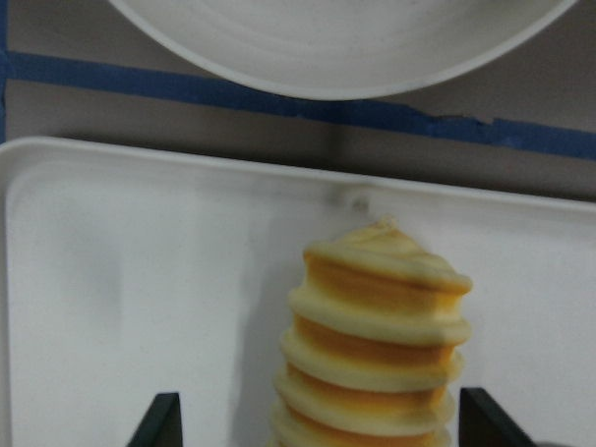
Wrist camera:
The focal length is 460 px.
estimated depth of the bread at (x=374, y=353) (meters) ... 0.143
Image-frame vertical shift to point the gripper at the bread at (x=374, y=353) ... up
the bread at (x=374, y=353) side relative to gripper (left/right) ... right
